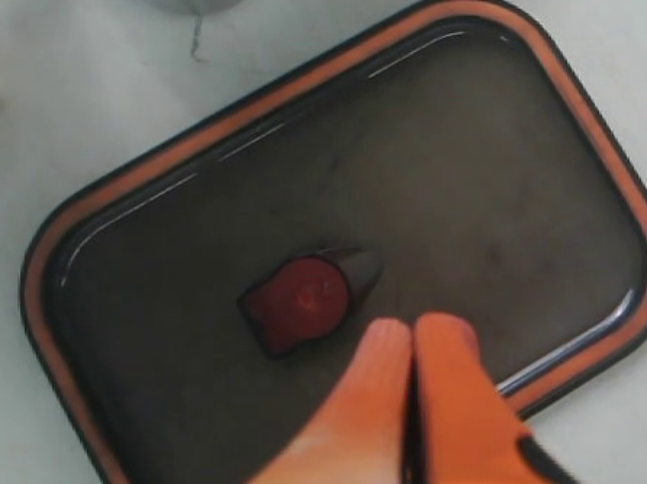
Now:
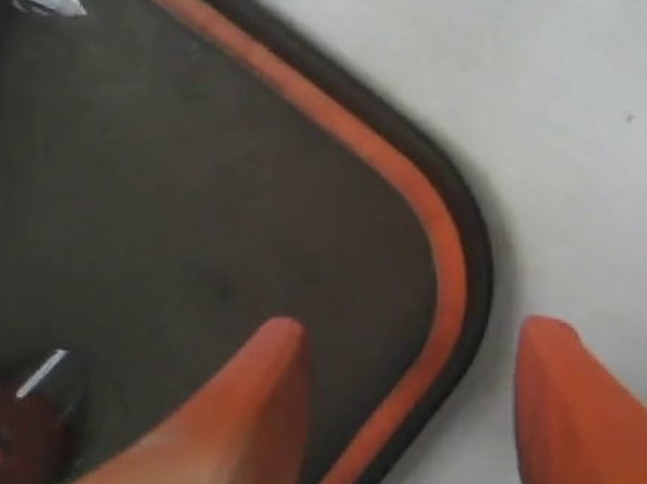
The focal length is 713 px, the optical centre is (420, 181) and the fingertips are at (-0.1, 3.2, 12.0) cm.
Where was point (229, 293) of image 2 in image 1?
[497, 258]
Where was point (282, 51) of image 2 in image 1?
[608, 134]
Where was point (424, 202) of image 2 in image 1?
out of view
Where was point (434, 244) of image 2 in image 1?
out of view
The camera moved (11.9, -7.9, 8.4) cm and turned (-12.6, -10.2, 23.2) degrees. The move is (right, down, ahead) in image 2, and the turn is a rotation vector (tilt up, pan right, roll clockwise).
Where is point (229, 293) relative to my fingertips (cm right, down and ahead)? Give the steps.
In image 1: (497, 258)
Lens distortion: small
Corrected for the turn = (497, 258) rotated by (12.6, 10.2, -23.2) degrees = (620, 40)
Parallax in x = 620 − 229 = 391 px
Pixels from centre = 620 − 420 = 200 px
Depth = (focal length × move right − pixels from centre × move ahead) / parallax = (713 × 11.9 − 200 × 8.4) / 391 = (8484.7 − 1680) / 391 = 6804.7 / 391 = 17.4 cm
Right of the camera = (x − centre x) × depth / focal length = (229 − 420) × 17.4 / 713 = -4.7 cm
Down from the camera = (y − centre y) × depth / focal length = (293 − 181) × 17.4 / 713 = 2.7 cm
Offset = (right, down, depth) − fingertips = (-4.7, 2.7, 17.4) − (-0.1, 3.2, 12.0) = (-4.6, -0.5, 5.4) cm
Would closing now pinch that exact spot? no
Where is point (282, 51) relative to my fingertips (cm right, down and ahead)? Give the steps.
In image 1: (608, 134)
Lens distortion: small
Corrected for the turn = (608, 134) rotated by (12.6, 10.2, -23.2) degrees = (691, -141)
Parallax in x = 691 − 282 = 409 px
Pixels from centre = 691 − 420 = 271 px
Depth = (focal length × move right − pixels from centre × move ahead) / parallax = (713 × 11.9 − 271 × 8.4) / 409 = (8484.7 − 2276.4) / 409 = 6208.3 / 409 = 15.2 cm
Right of the camera = (x − centre x) × depth / focal length = (282 − 420) × 15.2 / 713 = -2.9 cm
Down from the camera = (y − centre y) × depth / focal length = (51 − 181) × 15.2 / 713 = -2.8 cm
Offset = (right, down, depth) − fingertips = (-2.9, -2.8, 15.2) − (-0.1, 3.2, 12.0) = (-2.8, -6.0, 3.2) cm
Would closing now pinch that exact spot? no
